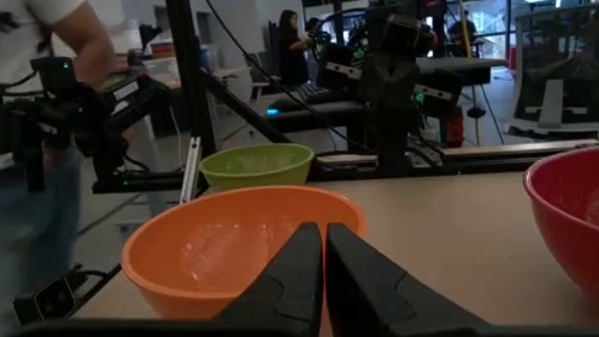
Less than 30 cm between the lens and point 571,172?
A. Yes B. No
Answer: B
